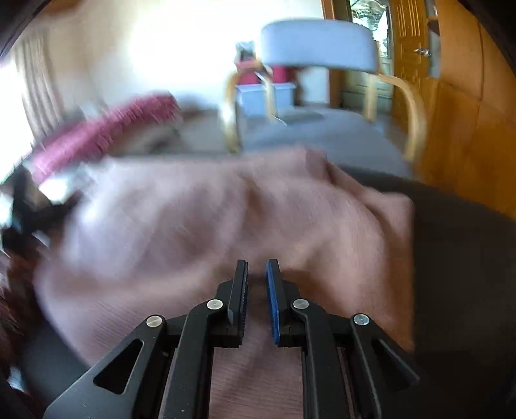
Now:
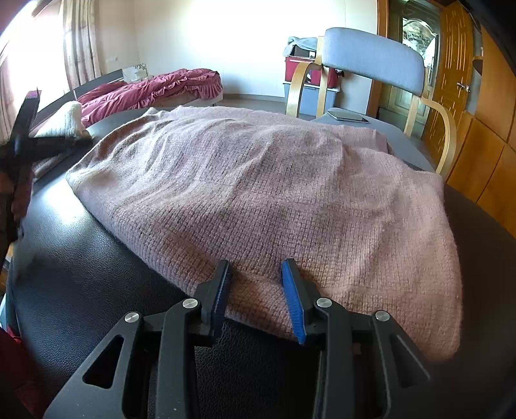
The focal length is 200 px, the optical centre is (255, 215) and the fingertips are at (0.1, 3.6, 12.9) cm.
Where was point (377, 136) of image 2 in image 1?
[308, 157]
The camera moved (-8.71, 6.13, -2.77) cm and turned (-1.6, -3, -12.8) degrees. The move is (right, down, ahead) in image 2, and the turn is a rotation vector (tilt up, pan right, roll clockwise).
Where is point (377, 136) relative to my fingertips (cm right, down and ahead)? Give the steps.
Match in image 1: (308, 157)
Lens distortion: too large to triangulate
Depth by eye ≈ 21.0 cm
Right of the camera ≈ 15.9 cm
Down from the camera ≈ -10.3 cm
From the fingertips = (right, down, depth) - fingertips = (15.9, -10.3, 21.0) - (0.1, 3.6, 12.9) = (15.8, -13.9, 8.1) cm
If I closed now, would that point be between the fingertips? no
